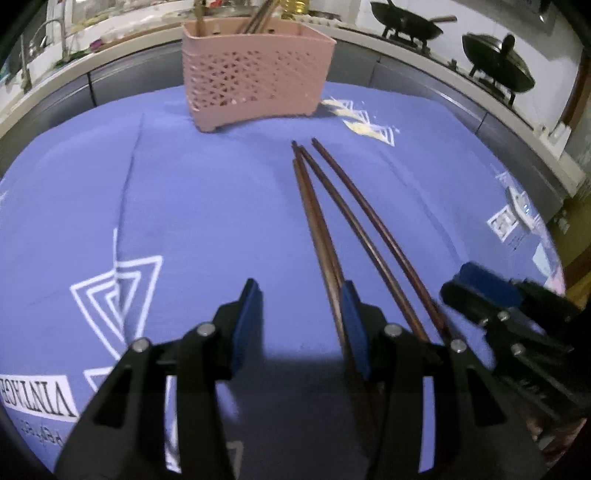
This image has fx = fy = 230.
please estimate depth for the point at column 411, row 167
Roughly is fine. 229 mm
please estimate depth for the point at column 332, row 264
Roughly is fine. 142 mm
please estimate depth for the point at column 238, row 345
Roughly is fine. 77 mm
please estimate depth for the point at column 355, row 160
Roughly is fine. 212 mm
